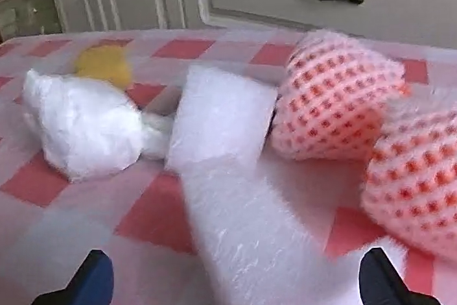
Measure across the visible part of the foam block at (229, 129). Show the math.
Physical span ≈ 5.2 cm
Edges: (176, 114), (264, 139)
Span in pixels = √((264 − 176)² + (139 − 114)²) = 91 px
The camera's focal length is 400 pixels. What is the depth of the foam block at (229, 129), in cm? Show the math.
Distance = focal length × physical span / span in pixels = 400 × 5.2 / 91 = 22.9 cm
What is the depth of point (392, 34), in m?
0.56
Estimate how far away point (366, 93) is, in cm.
21.7
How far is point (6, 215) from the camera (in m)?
0.24
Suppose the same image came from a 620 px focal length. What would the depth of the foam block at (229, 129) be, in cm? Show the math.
Distance = focal length × physical span / span in pixels = 620 × 5.2 / 91 = 35.4 cm
